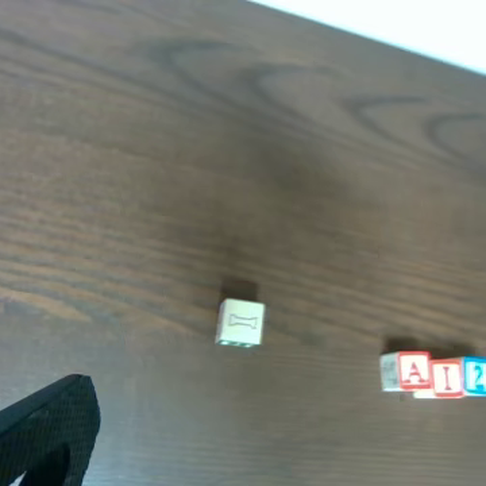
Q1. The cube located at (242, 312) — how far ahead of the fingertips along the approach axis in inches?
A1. 7.8 inches

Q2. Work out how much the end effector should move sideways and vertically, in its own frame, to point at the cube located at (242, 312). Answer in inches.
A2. Left by 1.5 inches, then down by 4.6 inches

